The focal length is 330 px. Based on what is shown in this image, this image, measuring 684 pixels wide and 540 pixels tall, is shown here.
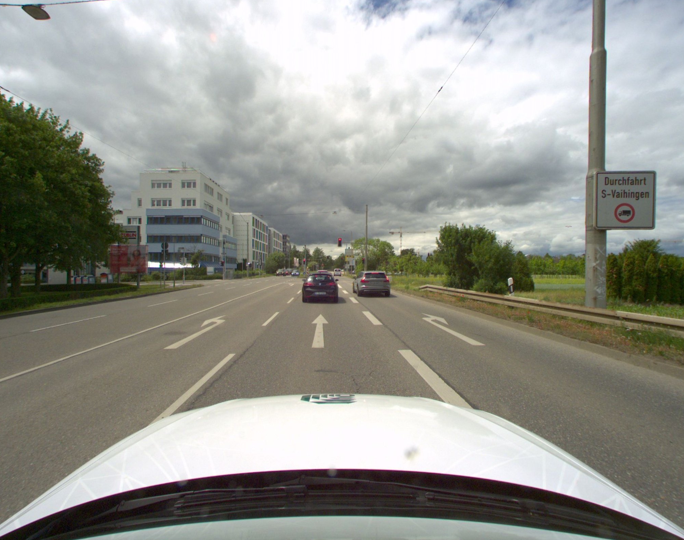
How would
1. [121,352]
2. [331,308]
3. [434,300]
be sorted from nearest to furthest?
[121,352] < [331,308] < [434,300]

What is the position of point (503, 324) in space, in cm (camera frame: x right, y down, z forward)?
(431, 144, 914)

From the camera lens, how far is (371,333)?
7.99m

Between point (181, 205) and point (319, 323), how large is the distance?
65.6 metres

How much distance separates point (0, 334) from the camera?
8.16 meters

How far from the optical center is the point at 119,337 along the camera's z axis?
7.54m

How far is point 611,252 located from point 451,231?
20703 millimetres

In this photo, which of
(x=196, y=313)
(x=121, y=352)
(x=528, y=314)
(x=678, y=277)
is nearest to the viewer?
(x=121, y=352)

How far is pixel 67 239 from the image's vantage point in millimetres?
20879

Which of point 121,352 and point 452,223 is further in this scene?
point 452,223

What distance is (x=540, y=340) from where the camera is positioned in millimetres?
7166

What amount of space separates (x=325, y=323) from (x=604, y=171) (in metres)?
7.46

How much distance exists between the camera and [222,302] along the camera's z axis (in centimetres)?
1570

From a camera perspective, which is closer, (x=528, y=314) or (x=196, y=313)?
(x=528, y=314)

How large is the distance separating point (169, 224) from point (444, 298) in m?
63.9

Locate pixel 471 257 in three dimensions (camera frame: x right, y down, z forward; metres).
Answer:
(4.76, -0.46, 12.54)

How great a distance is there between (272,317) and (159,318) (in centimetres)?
375

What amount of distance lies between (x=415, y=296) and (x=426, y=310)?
18.0 ft

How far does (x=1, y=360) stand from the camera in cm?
561

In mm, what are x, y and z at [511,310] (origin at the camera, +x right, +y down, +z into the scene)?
(4979, 1197, 10110)

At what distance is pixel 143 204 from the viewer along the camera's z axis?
64.6 meters

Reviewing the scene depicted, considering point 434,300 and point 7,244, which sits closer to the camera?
point 434,300

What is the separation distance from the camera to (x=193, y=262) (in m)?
55.4
